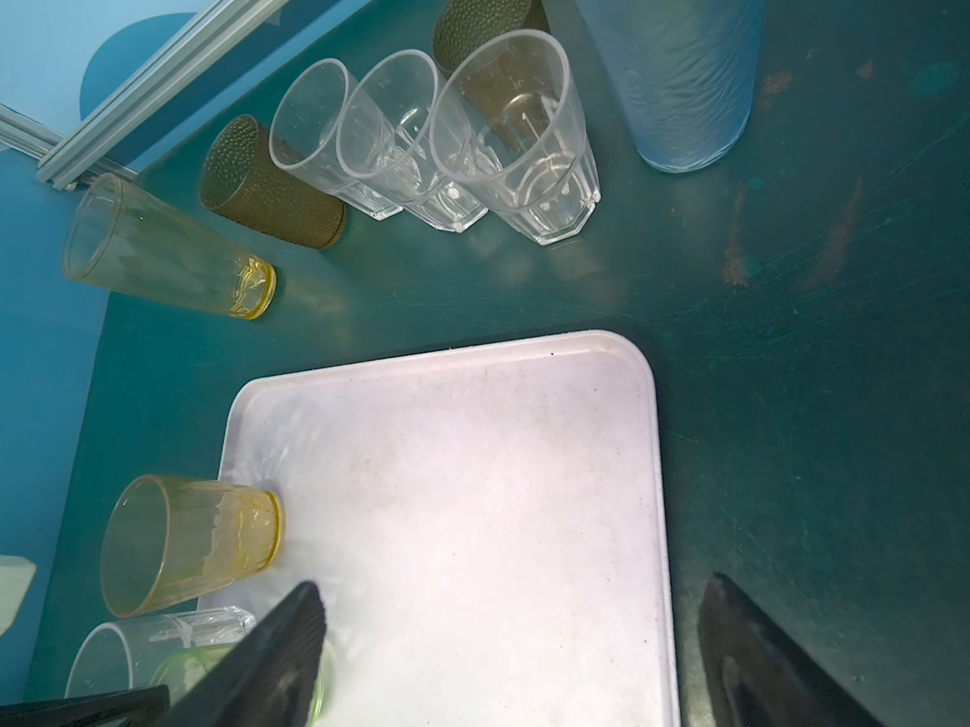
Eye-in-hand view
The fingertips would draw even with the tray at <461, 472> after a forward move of 16.3 centimeters.
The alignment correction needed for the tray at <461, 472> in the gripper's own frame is 2.4 centimeters left and 10.8 centimeters down.
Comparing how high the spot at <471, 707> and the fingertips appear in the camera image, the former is lower.
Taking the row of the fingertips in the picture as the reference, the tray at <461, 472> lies above it.
